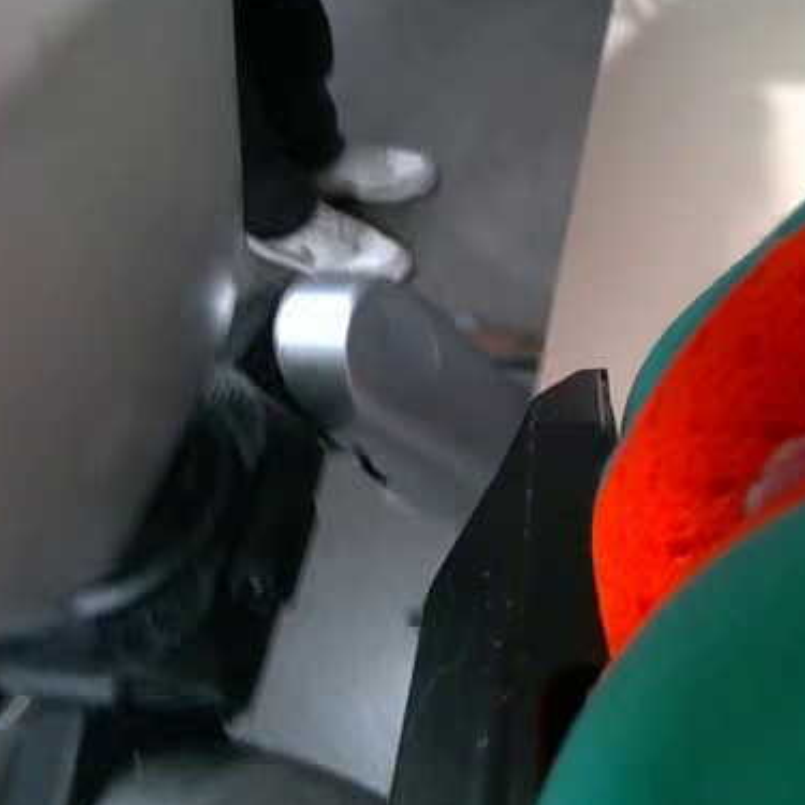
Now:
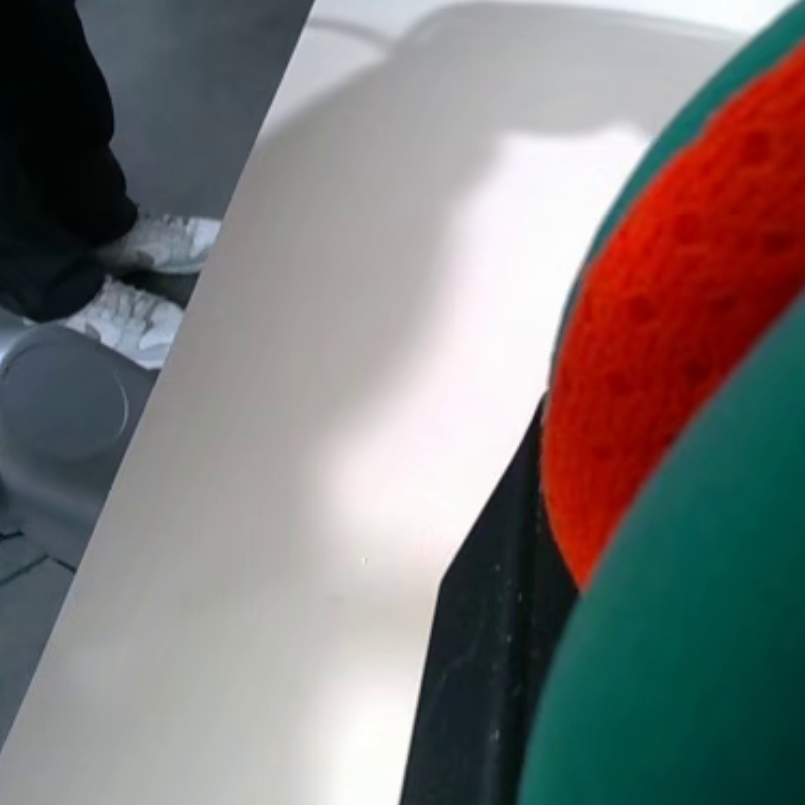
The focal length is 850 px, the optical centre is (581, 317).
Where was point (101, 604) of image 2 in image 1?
hidden
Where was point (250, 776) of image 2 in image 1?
hidden
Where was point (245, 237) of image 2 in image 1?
[590, 219]
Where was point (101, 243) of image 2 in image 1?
[314, 170]
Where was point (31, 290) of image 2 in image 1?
[255, 211]
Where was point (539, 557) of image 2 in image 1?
on the gripper
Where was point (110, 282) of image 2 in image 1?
[323, 207]
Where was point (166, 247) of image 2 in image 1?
[368, 178]
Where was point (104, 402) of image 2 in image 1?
[419, 341]
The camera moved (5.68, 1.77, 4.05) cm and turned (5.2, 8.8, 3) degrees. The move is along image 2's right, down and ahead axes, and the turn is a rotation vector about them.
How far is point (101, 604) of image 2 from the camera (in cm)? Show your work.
In image 1: hidden, so can't triangulate
Estimated depth ≈ 17.7 cm
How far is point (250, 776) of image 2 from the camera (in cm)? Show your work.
In image 1: hidden, so can't triangulate
Estimated depth ≈ 15.8 cm
